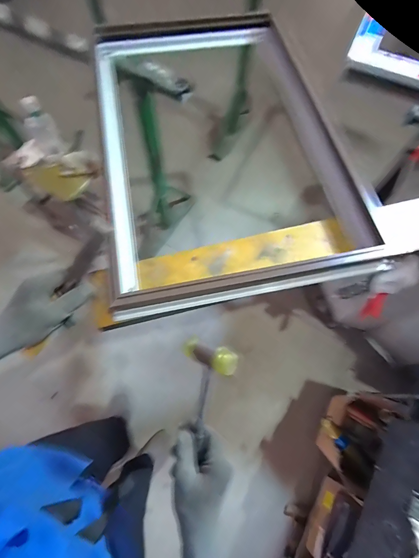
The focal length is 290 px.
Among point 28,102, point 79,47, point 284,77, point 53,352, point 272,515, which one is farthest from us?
point 53,352

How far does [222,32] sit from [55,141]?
746 millimetres

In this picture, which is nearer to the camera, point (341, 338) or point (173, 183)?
point (341, 338)

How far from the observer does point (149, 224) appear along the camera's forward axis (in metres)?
1.570

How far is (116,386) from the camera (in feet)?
4.508

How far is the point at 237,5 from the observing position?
158.7 cm

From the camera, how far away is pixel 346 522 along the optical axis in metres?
0.976

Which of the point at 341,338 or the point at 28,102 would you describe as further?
the point at 341,338

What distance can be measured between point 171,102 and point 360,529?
198.2 centimetres

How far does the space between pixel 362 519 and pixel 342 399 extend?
43.7 cm

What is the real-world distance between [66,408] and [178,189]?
4.415ft

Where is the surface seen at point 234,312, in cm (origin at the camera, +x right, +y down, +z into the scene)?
(13.2, 17.8, 150.7)

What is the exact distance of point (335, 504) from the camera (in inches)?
40.91

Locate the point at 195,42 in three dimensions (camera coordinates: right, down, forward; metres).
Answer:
(-0.042, -0.709, 0.860)

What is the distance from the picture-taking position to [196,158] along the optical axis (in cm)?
186.0

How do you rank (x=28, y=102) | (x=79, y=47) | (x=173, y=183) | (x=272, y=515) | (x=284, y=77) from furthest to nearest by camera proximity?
1. (x=173, y=183)
2. (x=272, y=515)
3. (x=28, y=102)
4. (x=79, y=47)
5. (x=284, y=77)

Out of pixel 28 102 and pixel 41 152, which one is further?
pixel 41 152

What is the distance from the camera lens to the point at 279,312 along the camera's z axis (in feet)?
4.998

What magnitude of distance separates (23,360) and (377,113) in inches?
68.78

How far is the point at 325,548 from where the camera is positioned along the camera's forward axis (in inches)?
38.46

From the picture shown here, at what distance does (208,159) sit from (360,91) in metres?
1.136

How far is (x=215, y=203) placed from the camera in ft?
5.821

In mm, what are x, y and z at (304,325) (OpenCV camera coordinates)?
(493, 245, 1497)
